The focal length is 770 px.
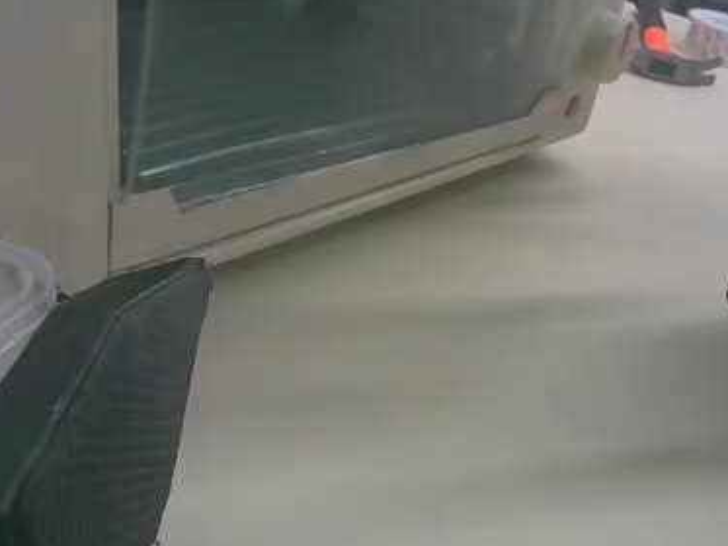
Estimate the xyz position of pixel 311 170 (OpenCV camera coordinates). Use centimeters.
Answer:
(-1.9, -3.8, 28.3)

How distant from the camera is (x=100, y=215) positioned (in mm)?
233

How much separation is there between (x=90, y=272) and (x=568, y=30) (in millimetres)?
238

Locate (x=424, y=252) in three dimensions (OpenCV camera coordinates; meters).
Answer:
(0.026, -0.009, 0.329)

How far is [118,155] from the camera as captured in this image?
8.97 inches

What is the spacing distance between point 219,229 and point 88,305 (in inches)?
7.20

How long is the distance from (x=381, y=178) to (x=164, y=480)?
0.236m

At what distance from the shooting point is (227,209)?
0.846 ft

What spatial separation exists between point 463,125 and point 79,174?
0.567 feet

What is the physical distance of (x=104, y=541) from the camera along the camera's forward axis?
71 millimetres

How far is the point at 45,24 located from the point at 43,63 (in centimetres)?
1.2

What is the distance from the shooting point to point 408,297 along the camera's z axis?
30.3 cm

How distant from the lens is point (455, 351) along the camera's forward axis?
281 millimetres

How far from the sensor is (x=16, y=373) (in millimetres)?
69

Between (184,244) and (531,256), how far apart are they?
0.158 metres

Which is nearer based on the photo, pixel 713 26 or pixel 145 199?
pixel 145 199

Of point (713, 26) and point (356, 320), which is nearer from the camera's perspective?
point (356, 320)

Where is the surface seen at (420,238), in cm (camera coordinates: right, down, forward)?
(2.5, -1.5, 33.7)

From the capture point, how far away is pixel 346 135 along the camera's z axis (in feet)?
0.978

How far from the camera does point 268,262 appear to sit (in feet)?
1.012
